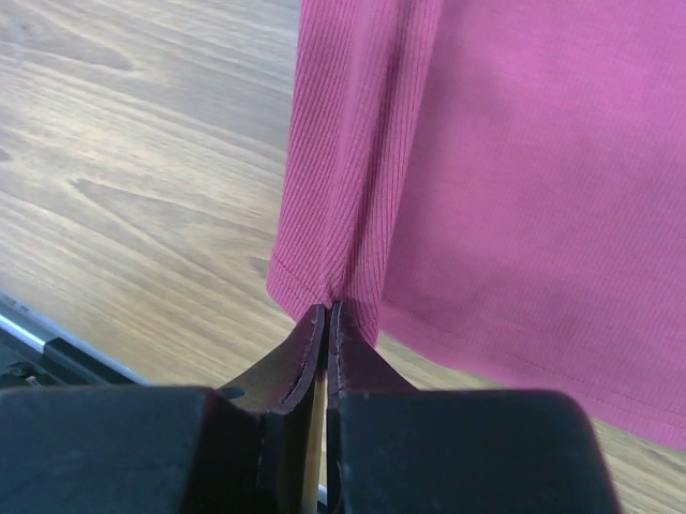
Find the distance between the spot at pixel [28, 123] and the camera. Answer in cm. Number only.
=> 23.9
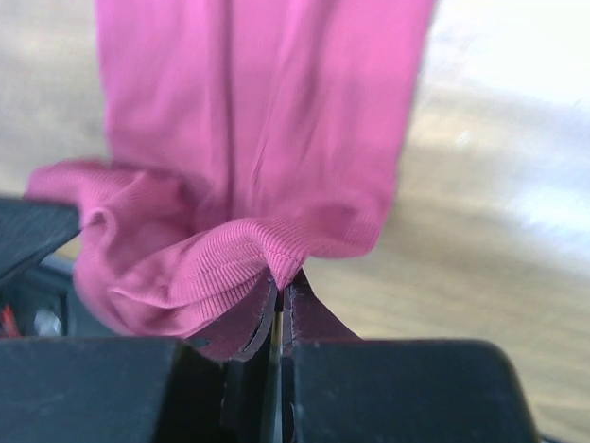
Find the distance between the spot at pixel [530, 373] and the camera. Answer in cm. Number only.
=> 19.3
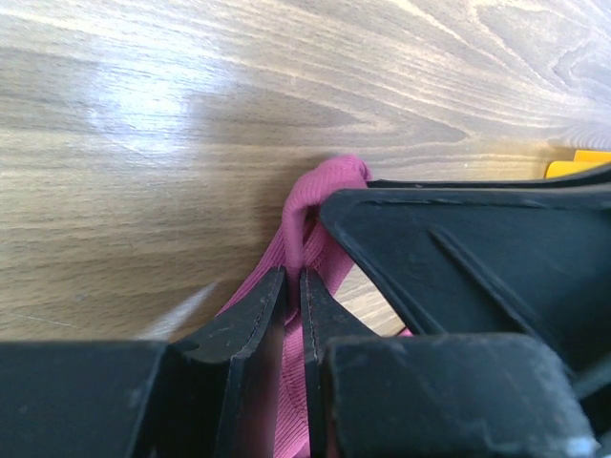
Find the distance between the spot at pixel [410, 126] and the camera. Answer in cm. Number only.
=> 20.7
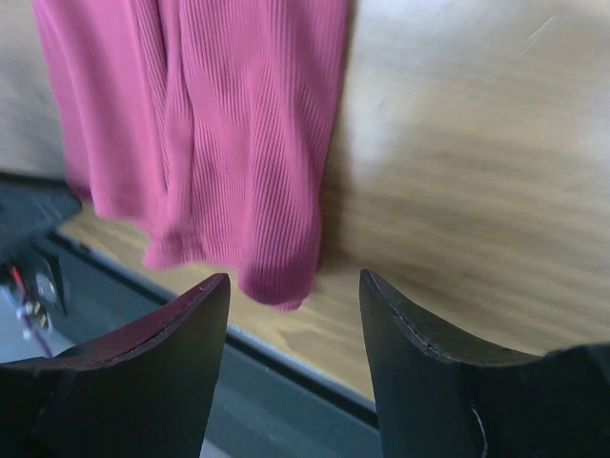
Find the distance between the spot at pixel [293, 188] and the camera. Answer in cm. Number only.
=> 14.4
